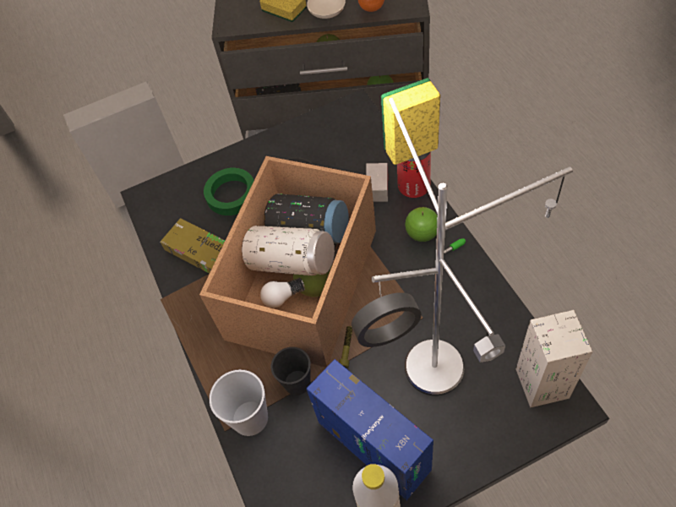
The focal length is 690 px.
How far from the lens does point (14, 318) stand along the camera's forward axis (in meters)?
2.422

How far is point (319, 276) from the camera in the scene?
123.5cm

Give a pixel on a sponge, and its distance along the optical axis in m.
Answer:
(416,118), 0.876 m

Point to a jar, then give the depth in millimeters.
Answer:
(308, 214), 1231 millimeters

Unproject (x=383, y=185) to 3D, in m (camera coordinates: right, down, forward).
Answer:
(0.090, -0.135, 1.377)

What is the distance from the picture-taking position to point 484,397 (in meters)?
1.163

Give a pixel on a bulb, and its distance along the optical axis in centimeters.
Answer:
[280, 291], 119.8 centimeters

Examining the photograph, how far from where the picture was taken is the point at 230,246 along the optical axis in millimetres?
1181

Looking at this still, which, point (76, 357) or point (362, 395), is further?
point (76, 357)

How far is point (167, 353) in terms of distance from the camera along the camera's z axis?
2.291 m

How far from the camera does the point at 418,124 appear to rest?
34.92 inches

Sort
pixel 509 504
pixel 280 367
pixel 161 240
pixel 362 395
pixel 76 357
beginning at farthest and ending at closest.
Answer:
pixel 76 357, pixel 509 504, pixel 161 240, pixel 280 367, pixel 362 395

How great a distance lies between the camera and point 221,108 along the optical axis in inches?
113.29

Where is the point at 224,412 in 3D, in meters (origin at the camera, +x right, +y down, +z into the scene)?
(-0.187, 0.262, 1.140)

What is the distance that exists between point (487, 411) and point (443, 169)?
1.561m

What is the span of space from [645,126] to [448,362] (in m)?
1.843

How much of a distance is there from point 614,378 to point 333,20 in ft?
4.404

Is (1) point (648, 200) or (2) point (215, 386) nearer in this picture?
(2) point (215, 386)

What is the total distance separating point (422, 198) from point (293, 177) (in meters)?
0.278

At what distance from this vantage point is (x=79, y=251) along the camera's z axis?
255.3 centimetres

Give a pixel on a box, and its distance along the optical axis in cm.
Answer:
(193, 245), 134.9 cm
